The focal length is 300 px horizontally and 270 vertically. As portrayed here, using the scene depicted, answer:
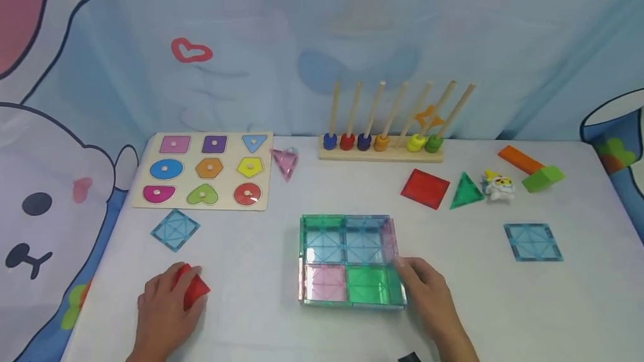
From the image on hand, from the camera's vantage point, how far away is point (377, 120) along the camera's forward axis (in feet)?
2.011

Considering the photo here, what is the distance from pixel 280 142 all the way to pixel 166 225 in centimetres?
32.1

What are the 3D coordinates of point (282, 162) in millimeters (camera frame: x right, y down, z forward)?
(-89, -47, 673)

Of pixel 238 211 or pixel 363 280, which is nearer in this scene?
pixel 363 280

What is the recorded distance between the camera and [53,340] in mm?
459

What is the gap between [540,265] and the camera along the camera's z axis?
0.583 meters

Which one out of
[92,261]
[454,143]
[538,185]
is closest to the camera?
[92,261]

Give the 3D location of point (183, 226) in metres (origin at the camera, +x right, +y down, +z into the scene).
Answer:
(-0.288, 0.107, 0.599)

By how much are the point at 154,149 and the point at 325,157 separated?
0.412 m

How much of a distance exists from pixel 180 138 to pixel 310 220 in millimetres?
400

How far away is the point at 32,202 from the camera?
0.394m

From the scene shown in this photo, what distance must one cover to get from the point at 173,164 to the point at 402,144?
0.517 m

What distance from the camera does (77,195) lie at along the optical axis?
1.543 feet

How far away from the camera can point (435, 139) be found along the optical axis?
65.3 centimetres

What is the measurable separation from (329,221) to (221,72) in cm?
37.3

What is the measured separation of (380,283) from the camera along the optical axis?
55.9 cm

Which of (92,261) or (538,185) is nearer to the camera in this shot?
(92,261)

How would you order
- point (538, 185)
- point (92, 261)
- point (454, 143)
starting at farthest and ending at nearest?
point (454, 143), point (538, 185), point (92, 261)

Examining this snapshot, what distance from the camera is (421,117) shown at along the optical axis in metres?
0.613

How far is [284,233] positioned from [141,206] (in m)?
0.320

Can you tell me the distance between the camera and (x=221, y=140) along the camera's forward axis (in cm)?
70.1

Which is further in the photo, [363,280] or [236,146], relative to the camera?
[236,146]

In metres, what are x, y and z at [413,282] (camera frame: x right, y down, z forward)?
(0.131, 0.164, 0.467)
